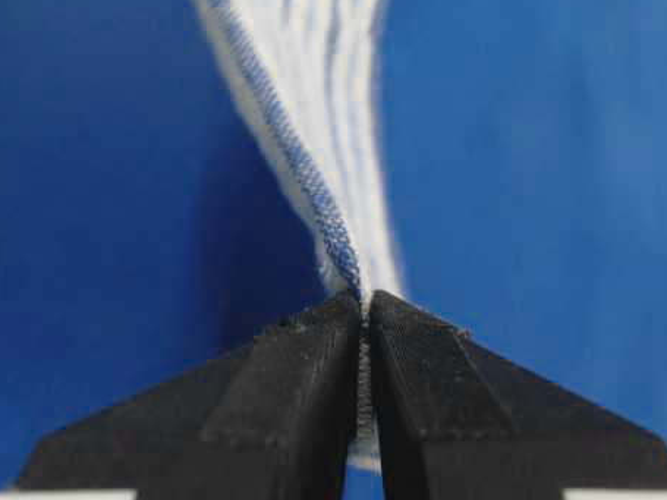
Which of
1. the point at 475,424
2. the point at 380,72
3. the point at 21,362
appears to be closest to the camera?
the point at 475,424

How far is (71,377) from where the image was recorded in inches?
11.84

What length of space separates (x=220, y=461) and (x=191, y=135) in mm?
261

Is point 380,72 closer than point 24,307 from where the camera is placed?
No

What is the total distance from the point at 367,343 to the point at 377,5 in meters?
0.25

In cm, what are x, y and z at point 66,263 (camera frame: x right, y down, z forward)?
(-8.9, 0.4, 31.4)

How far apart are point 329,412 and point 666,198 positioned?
286 mm

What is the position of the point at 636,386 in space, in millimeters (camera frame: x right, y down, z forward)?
(111, 50, 338)

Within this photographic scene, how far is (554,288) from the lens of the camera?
347mm

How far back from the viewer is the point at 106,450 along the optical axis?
0.09m

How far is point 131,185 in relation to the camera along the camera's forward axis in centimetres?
32.9

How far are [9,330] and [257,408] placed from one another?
0.22m

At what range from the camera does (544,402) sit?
103mm

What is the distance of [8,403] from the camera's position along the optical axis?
0.29 metres

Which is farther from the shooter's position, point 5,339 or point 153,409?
point 5,339

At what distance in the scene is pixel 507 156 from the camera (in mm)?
364

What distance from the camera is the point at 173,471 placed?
8.9cm

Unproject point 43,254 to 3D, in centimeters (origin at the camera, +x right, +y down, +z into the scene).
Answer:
(-9.7, 0.2, 31.3)

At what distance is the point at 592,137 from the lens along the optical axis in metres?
0.38

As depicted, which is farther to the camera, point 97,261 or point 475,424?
point 97,261

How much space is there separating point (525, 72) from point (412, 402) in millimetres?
298

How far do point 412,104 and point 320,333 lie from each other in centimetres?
24.2

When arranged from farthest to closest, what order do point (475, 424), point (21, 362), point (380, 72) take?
point (380, 72)
point (21, 362)
point (475, 424)
